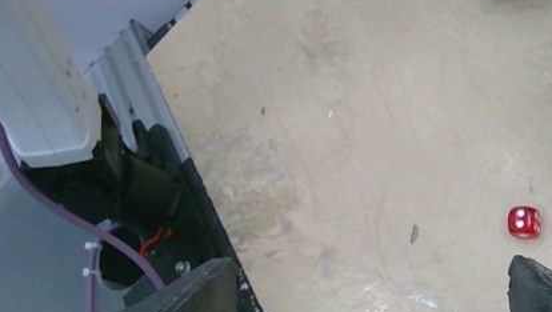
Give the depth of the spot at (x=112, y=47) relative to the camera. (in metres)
0.79 metres

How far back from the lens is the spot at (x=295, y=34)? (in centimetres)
59 centimetres

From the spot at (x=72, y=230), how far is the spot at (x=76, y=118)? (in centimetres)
28 centimetres

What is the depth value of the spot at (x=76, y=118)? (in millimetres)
450 millimetres

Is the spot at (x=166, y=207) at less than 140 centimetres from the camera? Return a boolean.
true

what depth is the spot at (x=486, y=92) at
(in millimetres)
423 millimetres

